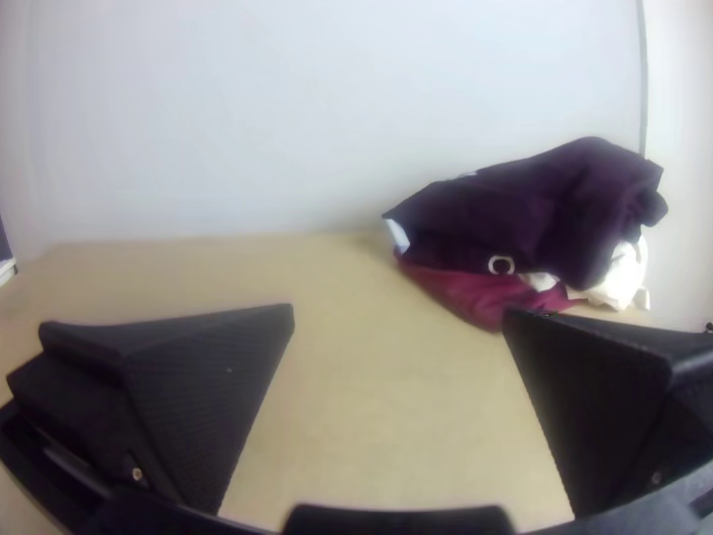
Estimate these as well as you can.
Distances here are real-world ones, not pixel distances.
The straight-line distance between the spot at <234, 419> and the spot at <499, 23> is sixty-nine centimetres.
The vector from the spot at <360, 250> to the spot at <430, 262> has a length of fifteen centimetres.
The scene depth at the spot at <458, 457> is nineteen centimetres.
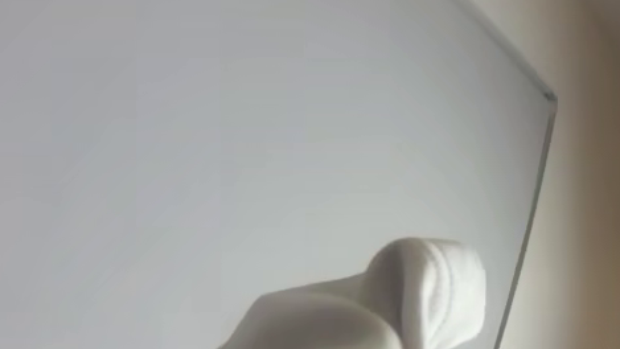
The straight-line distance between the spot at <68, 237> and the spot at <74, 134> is twelve centimetres.
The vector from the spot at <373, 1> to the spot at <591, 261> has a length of one hundred six centimetres.
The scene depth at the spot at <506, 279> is ninety-six centimetres.
